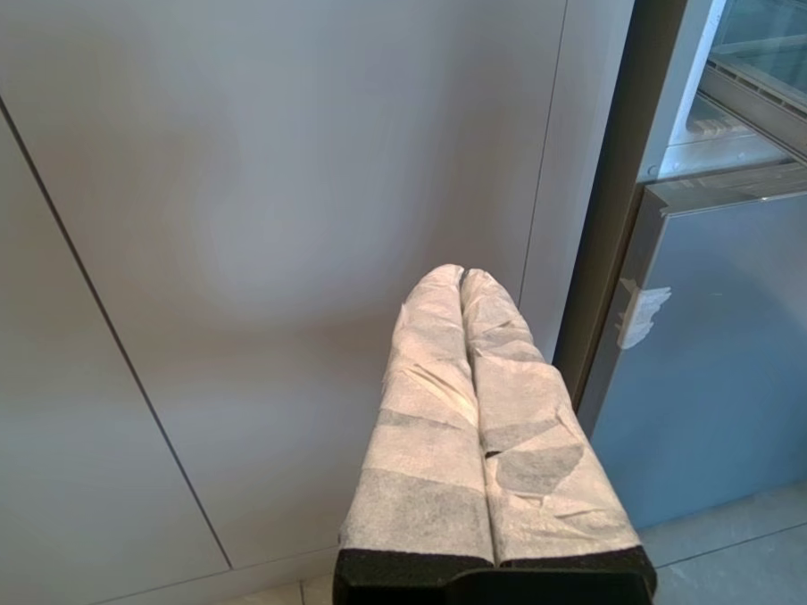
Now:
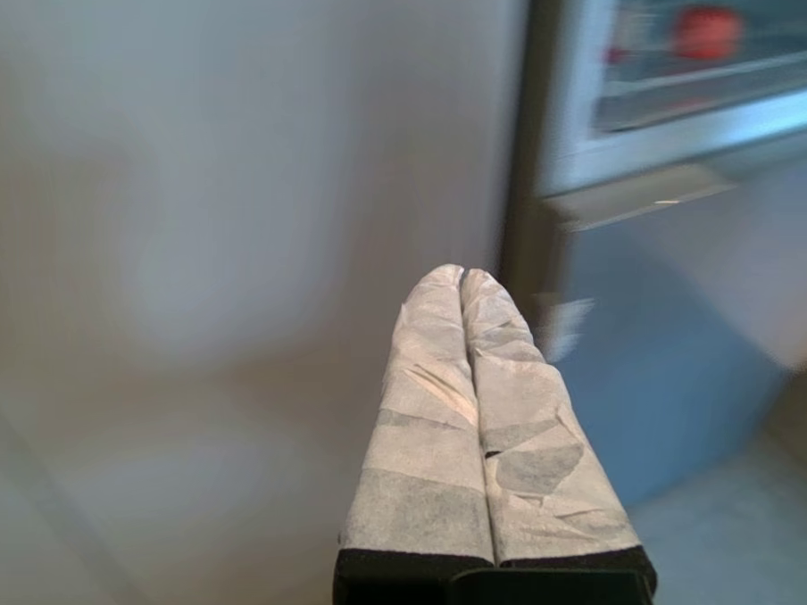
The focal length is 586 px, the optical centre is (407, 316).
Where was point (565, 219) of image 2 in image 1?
[652, 206]
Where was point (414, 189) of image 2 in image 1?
[508, 166]
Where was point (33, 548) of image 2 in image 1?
[136, 459]
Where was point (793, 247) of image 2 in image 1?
out of view
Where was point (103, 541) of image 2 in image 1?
[193, 464]
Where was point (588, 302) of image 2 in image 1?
[665, 292]
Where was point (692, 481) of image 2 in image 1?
[759, 502]
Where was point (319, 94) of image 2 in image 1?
[431, 69]
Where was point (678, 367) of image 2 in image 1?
[755, 374]
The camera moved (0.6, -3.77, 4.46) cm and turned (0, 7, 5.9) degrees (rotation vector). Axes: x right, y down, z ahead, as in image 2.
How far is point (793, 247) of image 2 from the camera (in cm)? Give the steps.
In image 1: out of view, so can't triangulate
Depth by eye: about 78.4 cm
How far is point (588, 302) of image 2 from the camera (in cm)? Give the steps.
In image 1: (665, 292)
Lens distortion: small
Without the rotation = (665, 292) rotated by (0, -7, -5.9) degrees = (580, 271)
Parallax in y = 271 - 302 = -31 px
Pixels from centre = 271 - 316 = -45 px
Depth = (focal length * move down - pixels from centre * move ahead) / parallax = (586 * (-3.77) - (-45) * 4.46) / (-31) = (-2209.22 - (-200.7)) / (-31) = -2008.52 / (-31) = 64.8 cm
